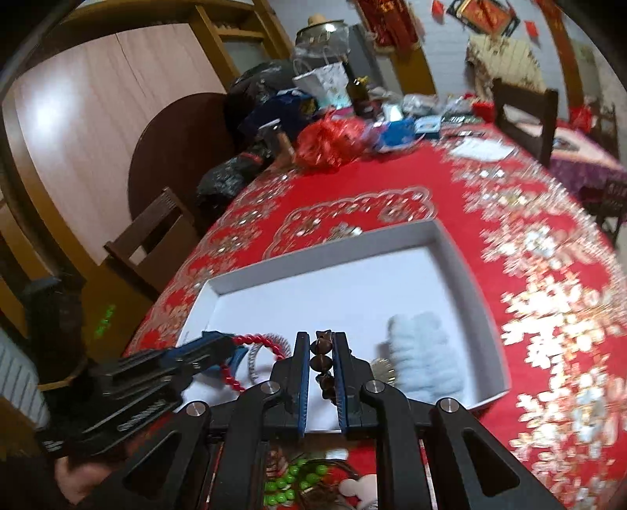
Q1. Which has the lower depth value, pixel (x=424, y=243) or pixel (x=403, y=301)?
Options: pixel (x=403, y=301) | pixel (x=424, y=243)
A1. pixel (x=403, y=301)

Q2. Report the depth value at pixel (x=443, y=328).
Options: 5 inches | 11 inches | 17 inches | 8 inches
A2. 8 inches

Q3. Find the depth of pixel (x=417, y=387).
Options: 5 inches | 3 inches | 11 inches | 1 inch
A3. 5 inches

